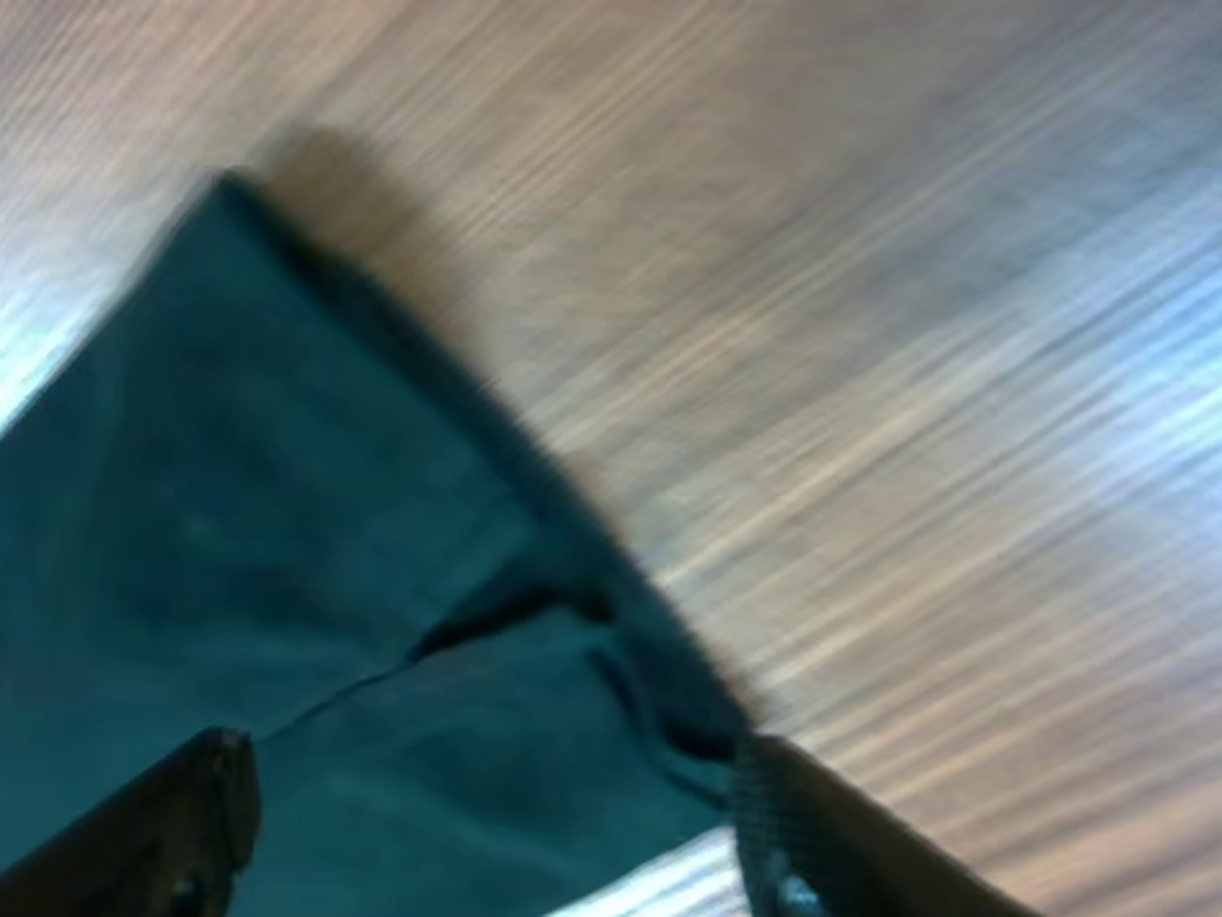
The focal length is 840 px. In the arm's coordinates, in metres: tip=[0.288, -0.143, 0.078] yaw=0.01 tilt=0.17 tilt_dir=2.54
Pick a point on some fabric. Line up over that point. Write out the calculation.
Fabric: pixel (262, 546)
Going straight down, the gripper lands at: (554, 492)
Offset right in the picture ~ -0.067 m
Offset up in the picture ~ -0.016 m
Picture right, in the arm's axes = (cos(yaw), sin(yaw)) = (cos(0.01), sin(0.01)) = (1.000, 0.010)
Picture up, in the arm's axes = (-sin(yaw), cos(yaw)) = (-0.010, 1.000)
Move = offset right * picture right + offset up * picture up = -0.067 * (1.000, 0.010) + (-0.016) * (-0.010, 1.000) = (-0.067, -0.017) m
Target = tip + move = (0.288, -0.143) + (-0.067, -0.017) = (0.221, -0.160) m
Distance to move = sqrt((-0.067)**2 + (-0.017)**2) = 0.069 m
Lined up before the move (within 0.02 m)? 0.069 >= 0.02, so no
